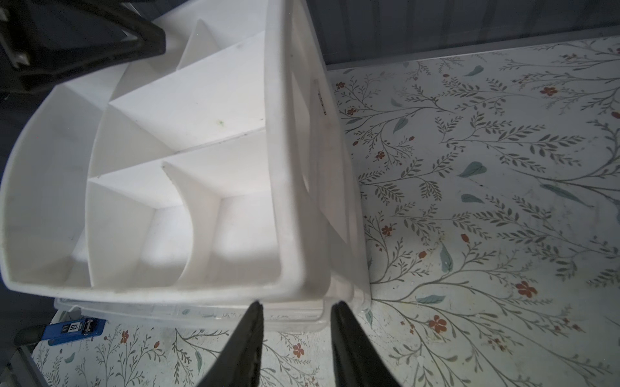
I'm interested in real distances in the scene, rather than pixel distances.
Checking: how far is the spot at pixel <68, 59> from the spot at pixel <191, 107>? 63 mm
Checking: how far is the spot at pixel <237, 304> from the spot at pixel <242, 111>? 122 mm
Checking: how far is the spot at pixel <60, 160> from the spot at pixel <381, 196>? 336 mm
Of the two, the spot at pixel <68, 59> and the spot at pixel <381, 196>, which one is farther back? the spot at pixel <381, 196>
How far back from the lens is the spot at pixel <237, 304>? 98 mm
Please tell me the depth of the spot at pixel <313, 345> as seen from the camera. 268 mm
